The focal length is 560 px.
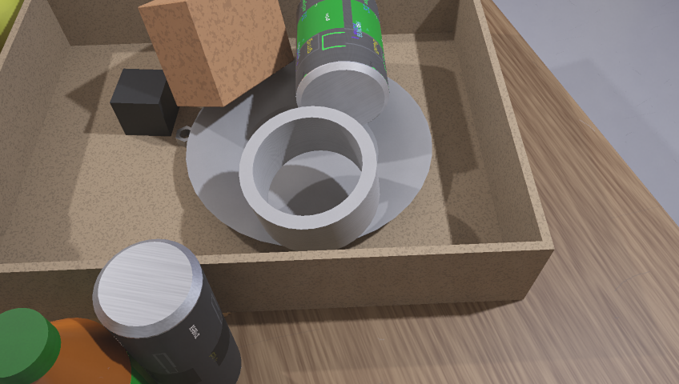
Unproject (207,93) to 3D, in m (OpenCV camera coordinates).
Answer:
(-0.104, -0.078, 0.444)

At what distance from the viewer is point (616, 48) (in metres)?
1.554

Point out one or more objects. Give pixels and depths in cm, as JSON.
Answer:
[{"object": "box", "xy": [216, 46], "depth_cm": 43.1}]

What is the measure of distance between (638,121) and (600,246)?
112.9 cm

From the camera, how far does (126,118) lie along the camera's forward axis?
481mm

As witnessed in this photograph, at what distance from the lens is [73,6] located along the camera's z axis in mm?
531

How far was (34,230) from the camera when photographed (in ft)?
1.453

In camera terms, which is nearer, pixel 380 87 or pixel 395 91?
pixel 380 87

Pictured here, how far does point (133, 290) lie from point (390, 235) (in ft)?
0.715

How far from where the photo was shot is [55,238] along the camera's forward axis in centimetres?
43.9

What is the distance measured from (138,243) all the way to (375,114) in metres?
0.234

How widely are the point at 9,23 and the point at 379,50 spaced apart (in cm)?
34.8

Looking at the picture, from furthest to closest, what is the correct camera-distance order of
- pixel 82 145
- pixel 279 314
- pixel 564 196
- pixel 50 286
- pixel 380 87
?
pixel 82 145, pixel 564 196, pixel 380 87, pixel 279 314, pixel 50 286

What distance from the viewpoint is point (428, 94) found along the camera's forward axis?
1.719ft

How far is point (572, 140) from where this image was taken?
0.496m

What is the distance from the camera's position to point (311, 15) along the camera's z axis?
45.9cm

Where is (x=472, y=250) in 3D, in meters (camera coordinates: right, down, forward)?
(0.082, 0.036, 0.347)

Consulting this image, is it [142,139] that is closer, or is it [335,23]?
[335,23]
